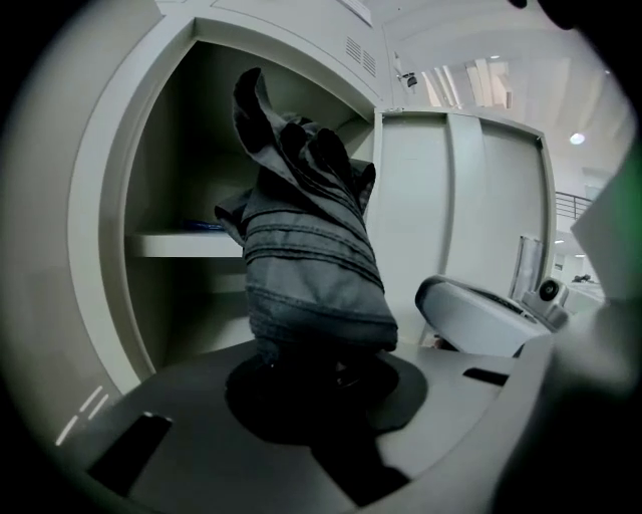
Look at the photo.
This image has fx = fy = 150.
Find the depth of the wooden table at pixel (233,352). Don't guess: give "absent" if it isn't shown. absent
How far off is the surface at (445,219) from whoever took this picture? 14.6cm
Depth estimate for the surface at (450,178), please. 13.6cm
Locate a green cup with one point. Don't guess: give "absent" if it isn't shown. absent
closer one? the surface at (401,174) / the shelf at pixel (181,245)
Don't guess: give "absent" if it isn't shown. The shelf at pixel (181,245)
